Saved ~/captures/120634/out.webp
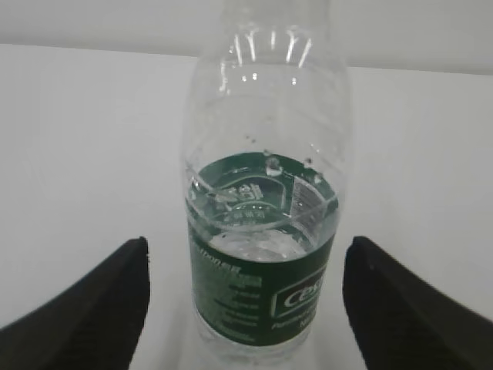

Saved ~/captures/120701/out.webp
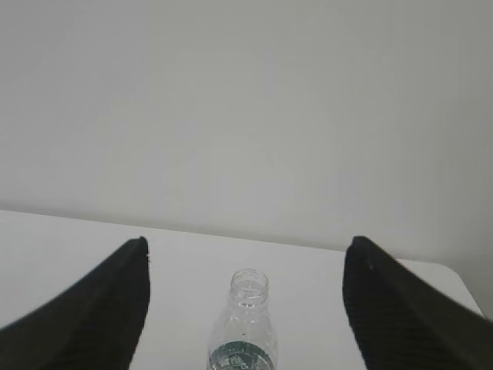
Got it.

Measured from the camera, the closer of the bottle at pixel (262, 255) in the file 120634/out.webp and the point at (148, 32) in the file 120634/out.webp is the bottle at pixel (262, 255) in the file 120634/out.webp.
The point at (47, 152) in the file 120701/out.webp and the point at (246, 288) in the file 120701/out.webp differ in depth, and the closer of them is the point at (246, 288) in the file 120701/out.webp.
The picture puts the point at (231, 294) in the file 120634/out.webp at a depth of fourteen centimetres.
